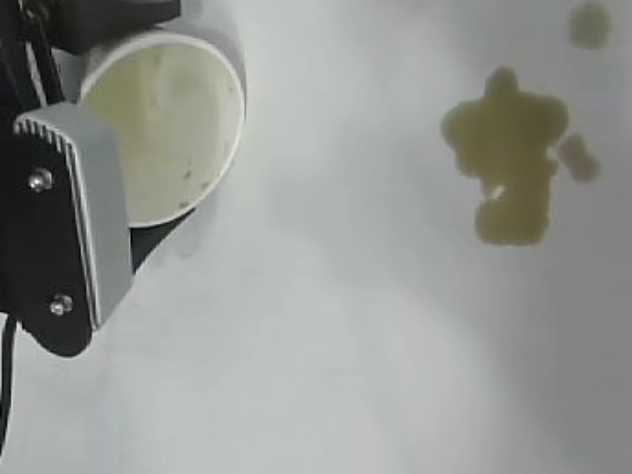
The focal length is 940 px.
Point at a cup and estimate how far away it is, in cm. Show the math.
Position in the image: (169, 114)
Edges: (144, 34), (200, 203)
Size in the image = sqrt((200 - 144)**2 + (203 - 34)**2) = 178 px
Real size ~ 7.8 cm
Distance from the camera = focal length * real size / size in the image = 940 * 7.8 / 178 = 41.2 cm
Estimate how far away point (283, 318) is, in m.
0.425
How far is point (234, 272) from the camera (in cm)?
44.2
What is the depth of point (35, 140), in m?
0.289
